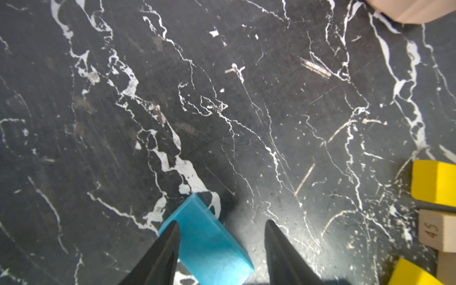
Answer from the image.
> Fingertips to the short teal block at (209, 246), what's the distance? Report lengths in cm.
1.4 cm
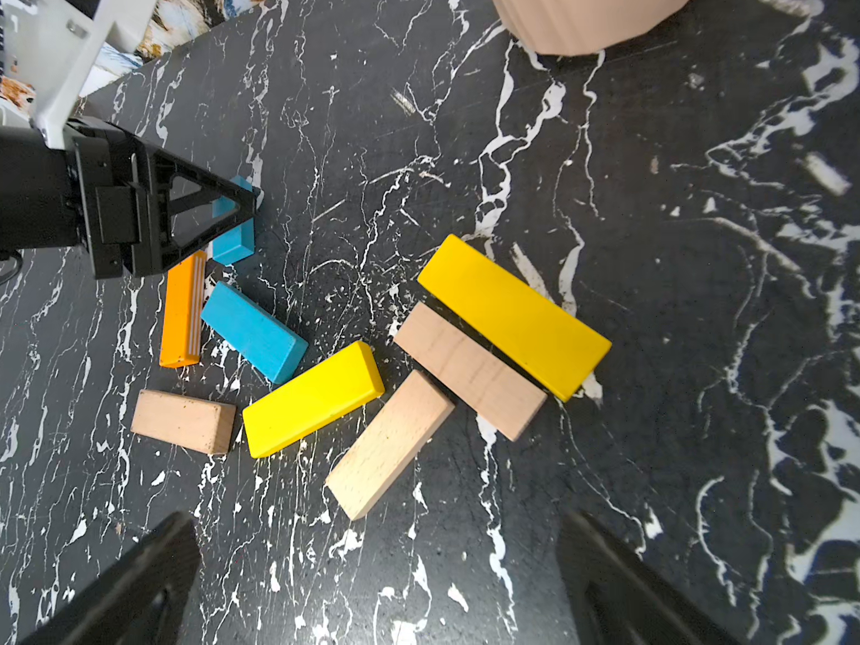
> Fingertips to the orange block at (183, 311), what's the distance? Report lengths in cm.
25.1 cm
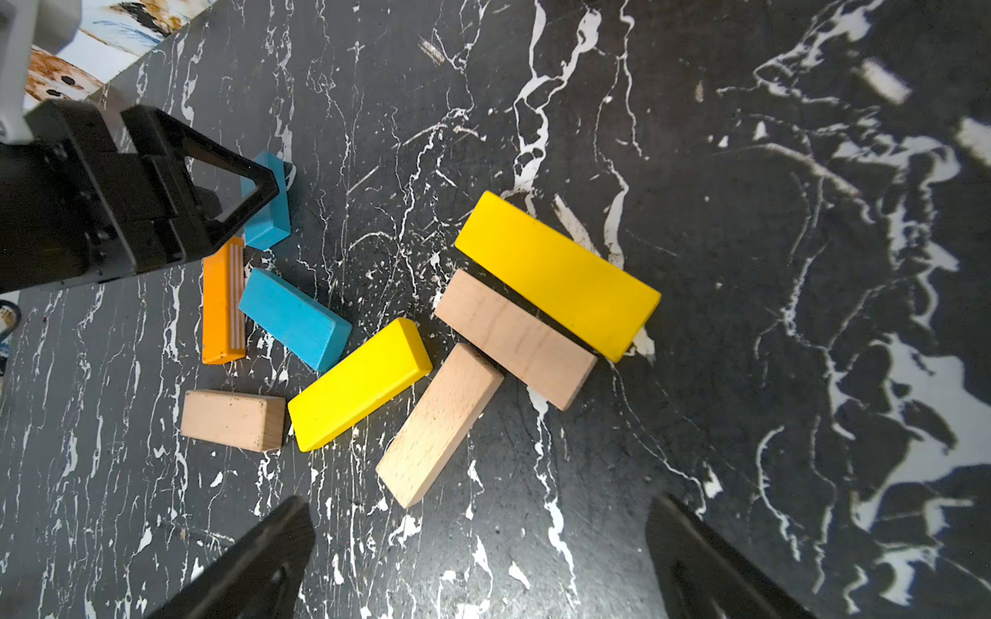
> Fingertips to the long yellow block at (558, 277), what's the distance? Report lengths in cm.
9.0 cm
